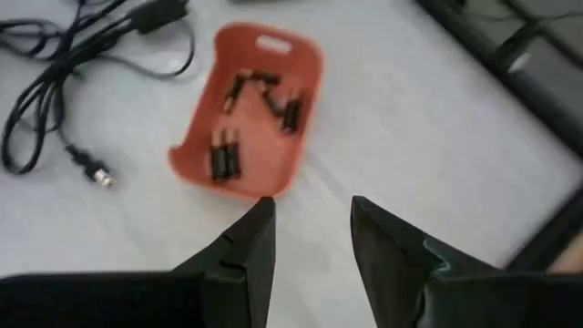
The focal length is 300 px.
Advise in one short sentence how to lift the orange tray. Grip it firmly by the rim and keep it level so the small dark cylinders inside don't roll out.
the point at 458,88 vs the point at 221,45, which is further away point at 458,88
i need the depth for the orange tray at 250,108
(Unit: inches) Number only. 12.2
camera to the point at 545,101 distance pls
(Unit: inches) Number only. 12.5
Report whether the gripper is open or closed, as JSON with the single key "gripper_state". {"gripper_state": "open"}
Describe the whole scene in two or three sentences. A pale surface holds a shallow orange tray with several small, dark, battery-like cylinders in it. A loosely coiled black cable with a metal-ended plug lies at the upper left, and dark bar-like structures run along the right side. Two black gripper fingers reach in from the bottom, and the image is rather blurry.
